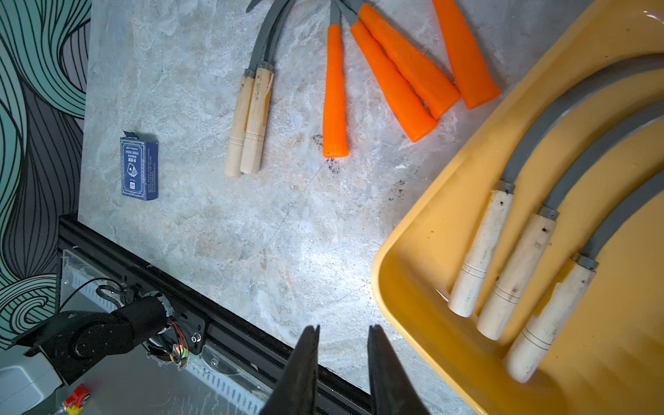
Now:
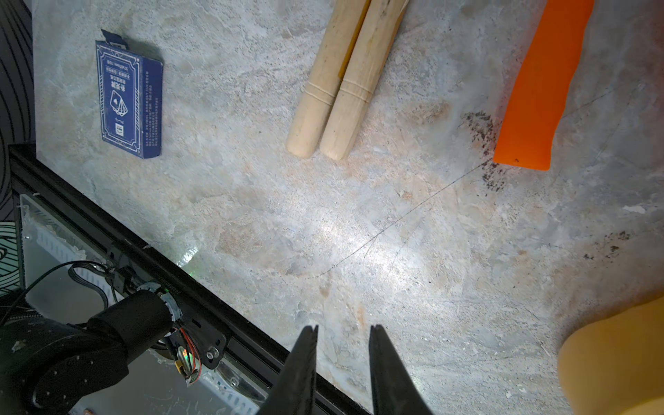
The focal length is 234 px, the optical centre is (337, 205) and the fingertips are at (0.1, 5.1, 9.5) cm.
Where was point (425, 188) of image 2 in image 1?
[303, 181]
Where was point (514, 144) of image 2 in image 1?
[328, 144]
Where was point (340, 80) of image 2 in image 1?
[245, 132]
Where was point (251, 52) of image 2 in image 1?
[204, 127]
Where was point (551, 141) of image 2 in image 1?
[347, 140]
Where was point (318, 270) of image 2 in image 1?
[258, 251]
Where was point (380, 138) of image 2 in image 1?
[275, 159]
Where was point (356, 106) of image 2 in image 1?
[252, 143]
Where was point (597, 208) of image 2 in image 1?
[384, 170]
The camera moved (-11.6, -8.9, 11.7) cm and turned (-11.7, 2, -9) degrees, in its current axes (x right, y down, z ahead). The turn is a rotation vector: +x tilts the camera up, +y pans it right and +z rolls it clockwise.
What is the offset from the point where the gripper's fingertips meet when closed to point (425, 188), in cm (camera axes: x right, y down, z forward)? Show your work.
Match in image 1: (303, 181)
Lens distortion: small
Without the rotation = (303, 181) rotated by (11.7, -2, 9) degrees = (301, 125)
Parallax in x = 301 − 425 = -124 px
Pixels from centre = 301 − 337 = -36 px
Depth = (focal length × move right − pixels from centre × move ahead) ÷ parallax = (234 × (-11.6) − (-36) × 11.7) ÷ (-124) = (-2714.4 − (-421.2)) ÷ (-124) = -2293.2 ÷ (-124) = 18.5 cm
Right of the camera ≈ 7.0 cm
Down from the camera ≈ -1.2 cm
From the fingertips = (right, down, depth) − fingertips = (7.0, -1.2, 18.5) − (0.1, 5.1, 9.5) = (6.9, -6.3, 9.0) cm
Between the fingers? no
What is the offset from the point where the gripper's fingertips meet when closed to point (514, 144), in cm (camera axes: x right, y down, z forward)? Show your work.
Match in image 1: (328, 144)
Lens distortion: small
Without the rotation = (328, 144) rotated by (11.7, -2, 9) degrees = (333, 88)
Parallax in x = 333 − 514 = -181 px
Pixels from centre = 333 − 337 = -4 px
Depth = (focal length × move right − pixels from centre × move ahead) ÷ parallax = (234 × (-11.6) − (-4) × 11.7) ÷ (-181) = (-2714.4 − (-46.8)) ÷ (-181) = -2667.6 ÷ (-181) = 14.7 cm
Right of the camera ≈ 11.1 cm
Down from the camera ≈ -3.6 cm
From the fingertips = (right, down, depth) − fingertips = (11.1, -3.6, 14.7) − (0.1, 5.1, 9.5) = (11.0, -8.7, 5.2) cm
Between the fingers? no
